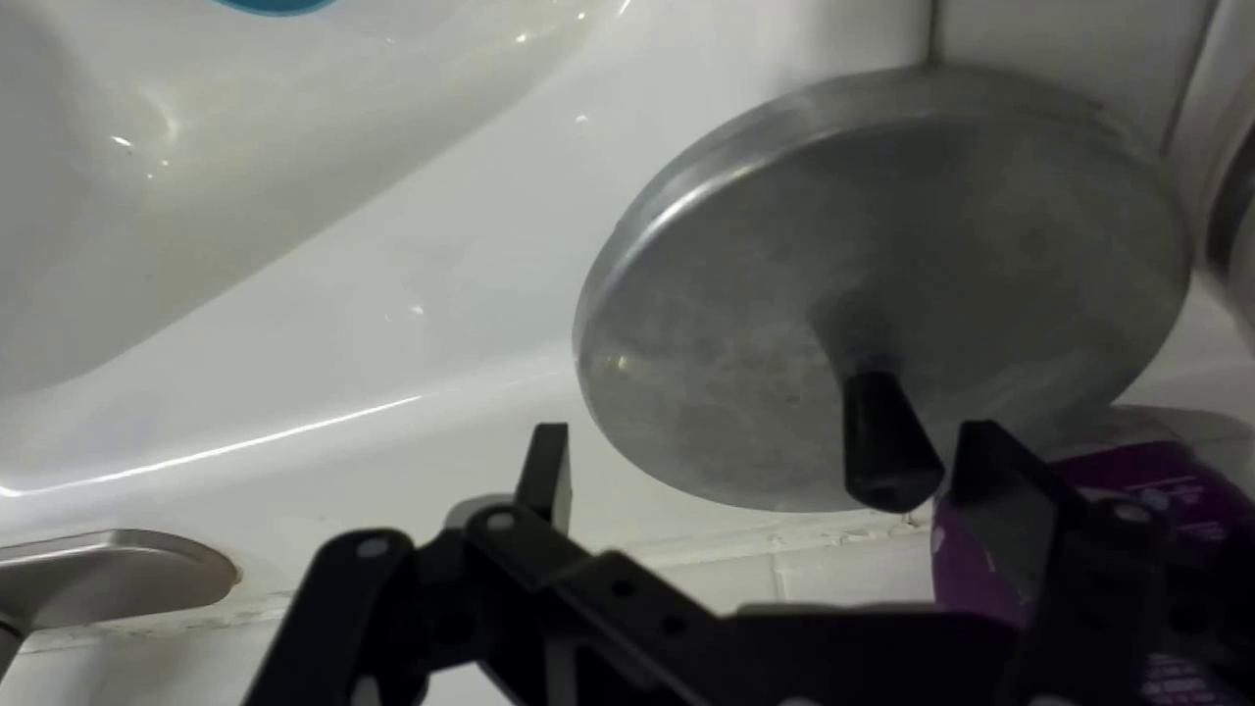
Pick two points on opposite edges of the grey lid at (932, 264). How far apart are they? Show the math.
True size ≈ 14.0 cm
Edge pixels: (577, 378), (1170, 189)
Apparent size = √((1170 − 577)² + (378 − 189)²) = 622 px
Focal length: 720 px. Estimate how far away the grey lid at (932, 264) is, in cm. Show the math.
Distance = focal length × true size / apparent size = 720 × 14.0 / 622 = 16.2 cm
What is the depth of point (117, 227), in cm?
36.3
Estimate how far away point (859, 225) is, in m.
0.153
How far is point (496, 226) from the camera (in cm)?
27.7
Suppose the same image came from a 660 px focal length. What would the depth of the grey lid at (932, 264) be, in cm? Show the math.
Distance = focal length × true size / apparent size = 660 × 14.0 / 622 = 14.9 cm
